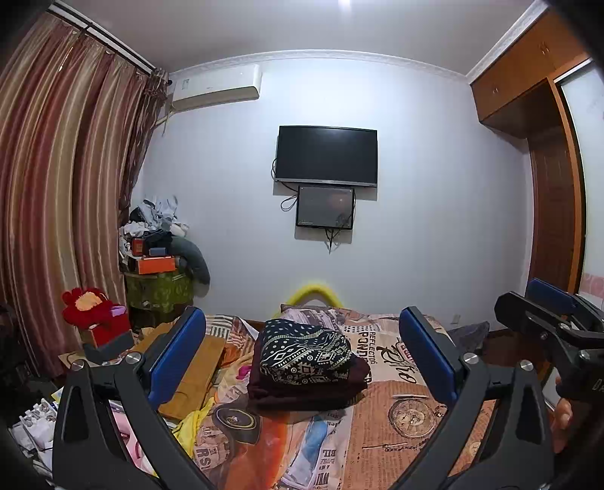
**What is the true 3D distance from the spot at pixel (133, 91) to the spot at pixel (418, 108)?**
Around 8.0 ft.

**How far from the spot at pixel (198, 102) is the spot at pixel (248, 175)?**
2.9 ft or so.

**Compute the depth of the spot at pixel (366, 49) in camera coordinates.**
4.7 ft.

